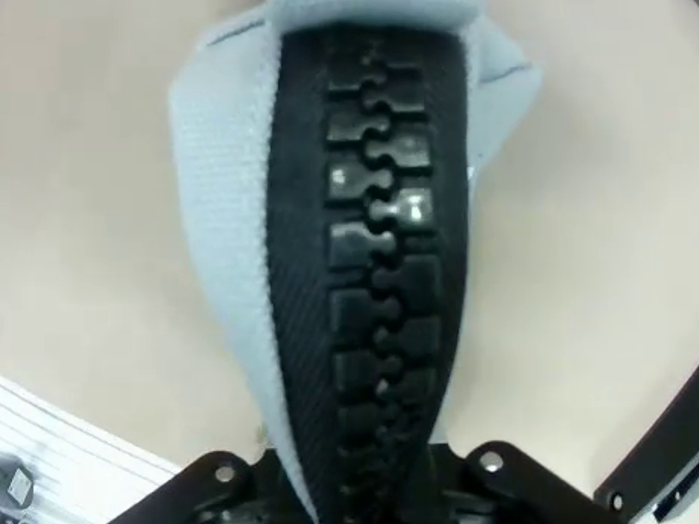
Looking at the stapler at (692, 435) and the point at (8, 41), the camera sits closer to the point at (8, 41).
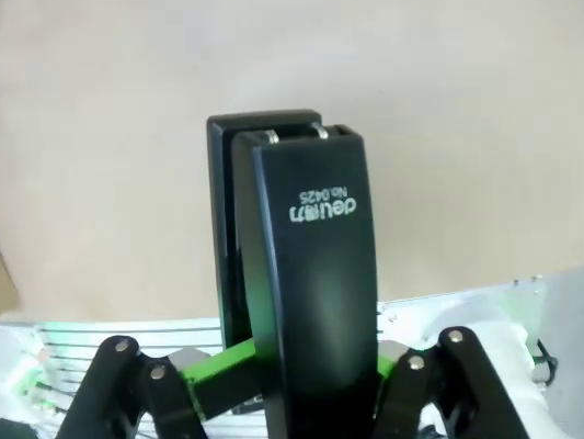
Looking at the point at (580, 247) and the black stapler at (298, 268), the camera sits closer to the black stapler at (298, 268).
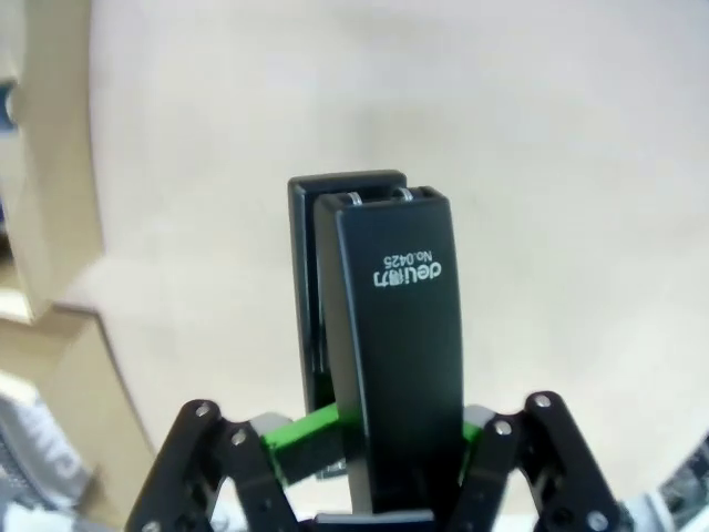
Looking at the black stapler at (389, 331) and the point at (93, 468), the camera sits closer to the black stapler at (389, 331).
